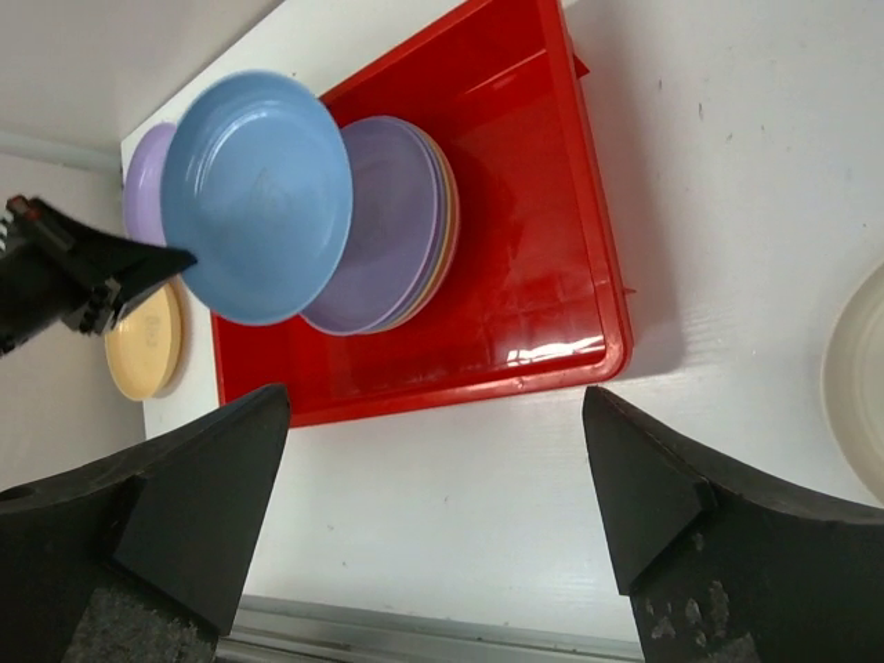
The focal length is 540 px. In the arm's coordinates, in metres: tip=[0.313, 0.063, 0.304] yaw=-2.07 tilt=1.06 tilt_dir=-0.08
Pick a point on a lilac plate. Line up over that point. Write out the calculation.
Lilac plate: at (397, 199)
Going straight down, the gripper lands at: (690, 373)
Offset right in the image ≈ -0.216 m
Offset up in the image ≈ 0.144 m
Image right, in the arm's axes = (cos(yaw), sin(yaw)) = (cos(-2.07), sin(-2.07)) = (-0.479, -0.878)
Image up, in the arm's axes = (-sin(yaw), cos(yaw)) = (0.878, -0.479)
Move = offset right × image right + offset up × image up = -0.216 × (-0.479, -0.878) + 0.144 × (0.878, -0.479) = (0.230, 0.121) m
Target = tip + move = (0.313, 0.063) + (0.230, 0.121) = (0.543, 0.184) m
Distance to move = √(0.230² + 0.121²) = 0.260 m
Already lined up (within 0.02 m)? 0.260 ≥ 0.02, so no
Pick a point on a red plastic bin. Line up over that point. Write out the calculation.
Red plastic bin: at (526, 316)
Going straight down, the gripper lands at: (690, 373)
Offset right in the image ≈ -0.125 m
Offset up in the image ≈ 0.045 m
Image right, in the arm's axes = (cos(yaw), sin(yaw)) = (cos(-2.07), sin(-2.07)) = (-0.479, -0.878)
Image up, in the arm's axes = (-sin(yaw), cos(yaw)) = (0.878, -0.479)
Move = offset right × image right + offset up × image up = -0.125 × (-0.479, -0.878) + 0.045 × (0.878, -0.479) = (0.099, 0.088) m
Target = tip + move = (0.313, 0.063) + (0.099, 0.088) = (0.412, 0.151) m
Distance to move = √(0.099² + 0.088²) = 0.132 m
Already lined up (within 0.02 m)? 0.132 ≥ 0.02, so no
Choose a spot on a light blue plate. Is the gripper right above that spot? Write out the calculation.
Light blue plate: at (256, 192)
Going straight down, the gripper lands at: (690, 373)
Offset right in the image ≈ -0.305 m
Offset up in the image ≈ 0.148 m
Image right, in the arm's axes = (cos(yaw), sin(yaw)) = (cos(-2.07), sin(-2.07)) = (-0.479, -0.878)
Image up, in the arm's axes = (-sin(yaw), cos(yaw)) = (0.878, -0.479)
Move = offset right × image right + offset up × image up = -0.305 × (-0.479, -0.878) + 0.148 × (0.878, -0.479) = (0.276, 0.197) m
Target = tip + move = (0.313, 0.063) + (0.276, 0.197) = (0.589, 0.260) m
Distance to move = √(0.276² + 0.197²) = 0.339 m
Lined up (within 0.02 m)? 0.339 ≥ 0.02, so no
